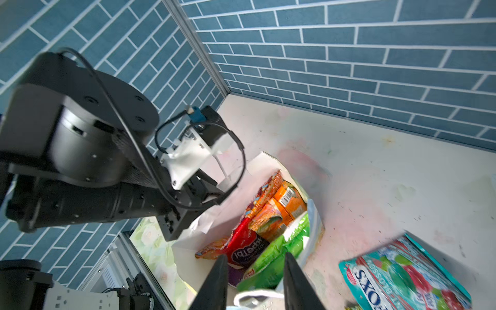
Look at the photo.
the teal packet at (x=395, y=278) fingertip range = 0.387 m.
